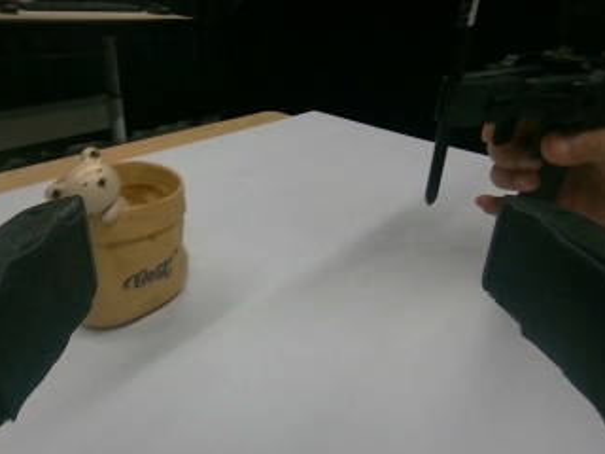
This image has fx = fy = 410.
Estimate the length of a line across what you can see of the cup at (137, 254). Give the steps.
True size ≈ 10.3 cm
Edge pixels: (135, 320), (141, 161)
Size in the image = √((141 − 135)² + (320 − 161)²) = 159 px
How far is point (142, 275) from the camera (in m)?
0.238
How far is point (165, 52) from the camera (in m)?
2.413
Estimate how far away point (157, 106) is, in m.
2.545
